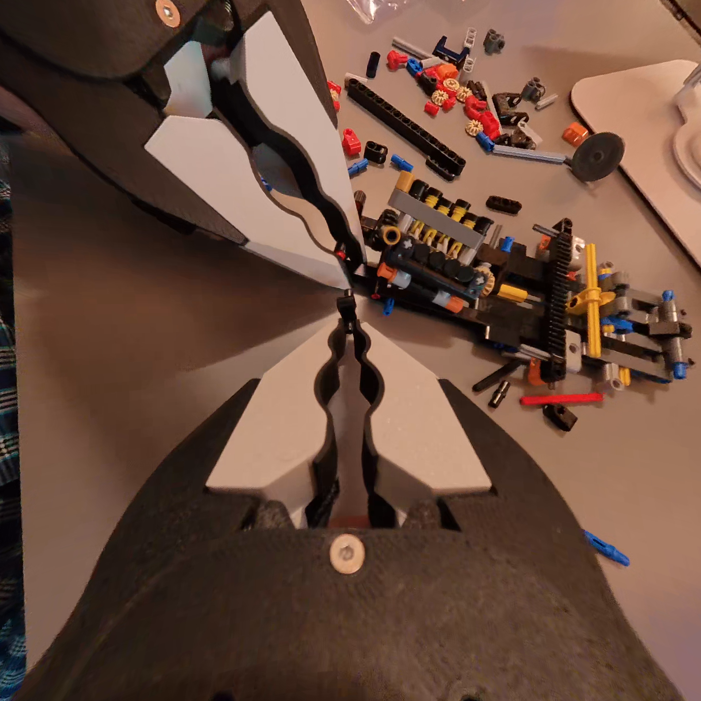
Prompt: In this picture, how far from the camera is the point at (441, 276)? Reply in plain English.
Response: The point at (441, 276) lies at roughly 140 mm from the camera.

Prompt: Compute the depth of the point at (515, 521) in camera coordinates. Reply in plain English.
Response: The point at (515, 521) has a depth from the camera of 58 mm.

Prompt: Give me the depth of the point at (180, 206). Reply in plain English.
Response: The point at (180, 206) lies at roughly 101 mm from the camera.

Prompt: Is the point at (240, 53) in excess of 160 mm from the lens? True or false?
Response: false

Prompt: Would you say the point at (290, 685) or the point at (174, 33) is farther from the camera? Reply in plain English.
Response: Seen from the camera, of the point at (290, 685) and the point at (174, 33) the further one is the point at (174, 33).

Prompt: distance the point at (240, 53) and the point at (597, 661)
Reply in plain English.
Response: The point at (597, 661) lies at a distance from the point at (240, 53) of about 170 mm.

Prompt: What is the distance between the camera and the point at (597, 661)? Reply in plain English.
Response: The camera sees the point at (597, 661) at a depth of 39 mm.

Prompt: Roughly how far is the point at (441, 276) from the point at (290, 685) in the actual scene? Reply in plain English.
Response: In the real scene, the point at (441, 276) and the point at (290, 685) are separated by 138 mm, point to point.

